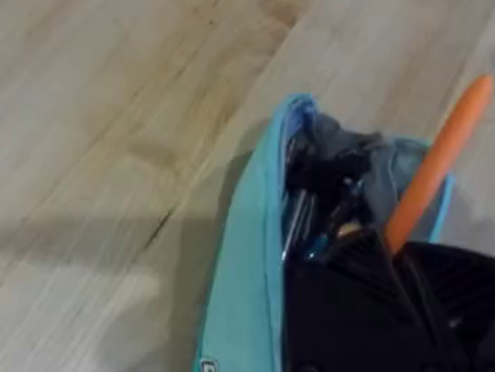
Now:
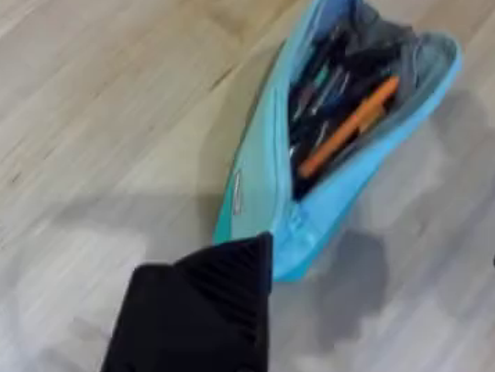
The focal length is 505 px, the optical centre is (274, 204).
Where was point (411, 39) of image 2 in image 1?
[381, 147]
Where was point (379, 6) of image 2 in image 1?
[332, 101]
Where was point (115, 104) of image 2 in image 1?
[25, 290]
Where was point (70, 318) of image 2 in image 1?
out of view
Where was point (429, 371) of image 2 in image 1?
out of view
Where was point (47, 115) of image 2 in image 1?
out of view
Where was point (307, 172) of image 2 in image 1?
hidden
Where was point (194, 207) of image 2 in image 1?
out of view
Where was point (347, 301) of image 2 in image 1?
out of view
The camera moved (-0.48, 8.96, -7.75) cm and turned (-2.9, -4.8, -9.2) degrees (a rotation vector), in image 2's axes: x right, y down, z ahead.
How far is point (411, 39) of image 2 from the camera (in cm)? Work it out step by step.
Same point in image 1: (381, 147)
Lens distortion: small
With the camera's turn undone = (381, 147) rotated by (2.9, 4.8, 9.2) degrees = (437, 141)
Shift in y = 141 − 39 = 102 px
Pixels from centre = 141 − 204 = -63 px
Depth = (focal length × move down − pixels from centre × move ahead) / shift = (505 × 8.96 − (-63) × (-7.75)) / 102 = (4524.8 − 488.25) / 102 = 4036.55 / 102 = 39.6 cm
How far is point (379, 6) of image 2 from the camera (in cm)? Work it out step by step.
Same point in image 1: (332, 101)
Lens distortion: small
With the camera's turn undone = (332, 101) rotated by (2.9, 4.8, 9.2) degrees = (394, 87)
Shift in y = 87 − 6 = 81 px
Pixels from centre = 87 − 204 = -117 px
Depth = (focal length × move down − pixels from centre × move ahead) / shift = (505 × 8.96 − (-117) × (-7.75)) / 81 = (4524.8 − 906.75) / 81 = 3618.05 / 81 = 44.7 cm
